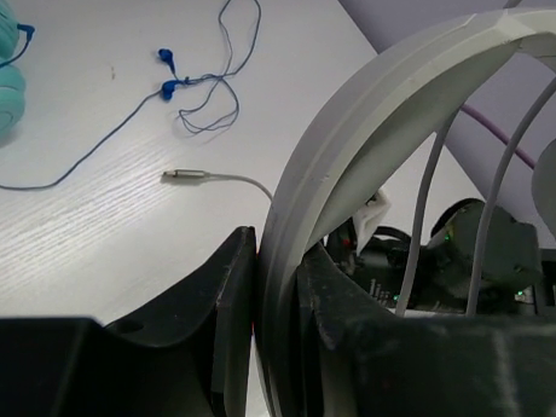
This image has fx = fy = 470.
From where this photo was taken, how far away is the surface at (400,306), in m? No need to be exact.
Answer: approx. 0.37 metres
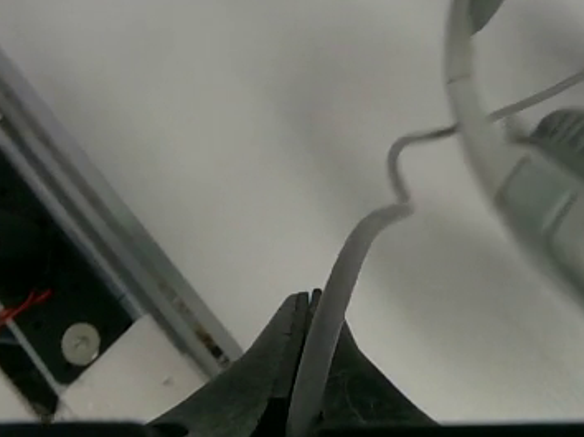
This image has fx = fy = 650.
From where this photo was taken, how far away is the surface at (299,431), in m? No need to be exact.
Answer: approx. 0.07 metres
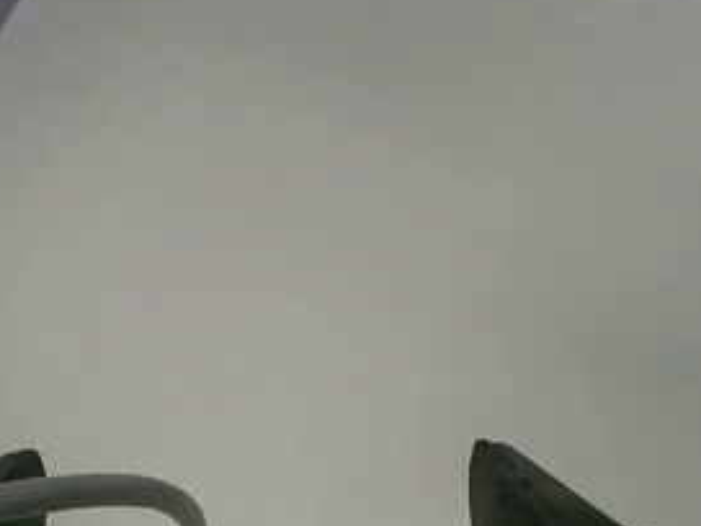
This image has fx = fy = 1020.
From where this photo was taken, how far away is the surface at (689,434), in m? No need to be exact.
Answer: approx. 0.24 metres
